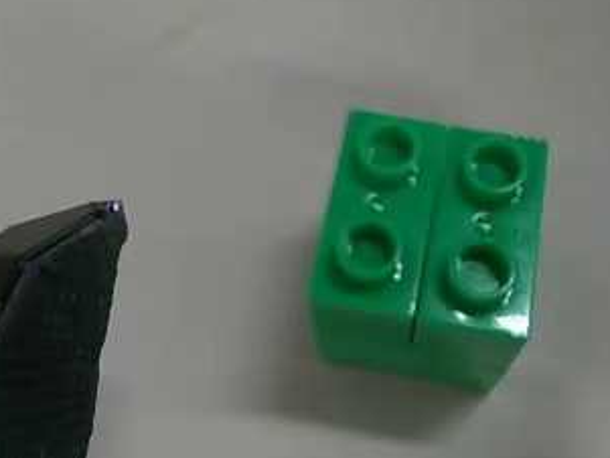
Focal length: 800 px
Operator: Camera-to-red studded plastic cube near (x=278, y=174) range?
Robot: Not in frame
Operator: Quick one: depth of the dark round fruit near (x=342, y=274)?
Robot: Not in this picture
